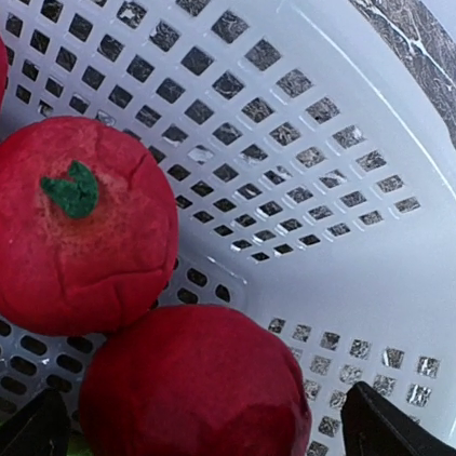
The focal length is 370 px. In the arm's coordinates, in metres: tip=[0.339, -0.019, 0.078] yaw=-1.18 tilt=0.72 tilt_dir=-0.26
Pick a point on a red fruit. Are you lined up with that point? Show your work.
Red fruit: at (187, 375)
Where the gripper would land if lowered vertically: (207, 409)
Error right in the image ≈ -0.009 m
Error up in the image ≈ 0.013 m
Image right, in the arm's axes = (cos(yaw), sin(yaw)) = (cos(-1.18), sin(-1.18)) = (0.381, -0.925)
Image up, in the arm's axes = (-sin(yaw), cos(yaw)) = (0.925, 0.381)
Move = error right × image right + error up × image up = -0.009 × (0.381, -0.925) + 0.013 × (0.925, 0.381) = (0.009, 0.013) m
Target = tip + move = (0.339, -0.019) + (0.009, 0.013) = (0.348, -0.006) m
Distance to move = √(0.009² + 0.013²) = 0.016 m
Lined up (within 0.02 m)? 0.016 < 0.02, so yes
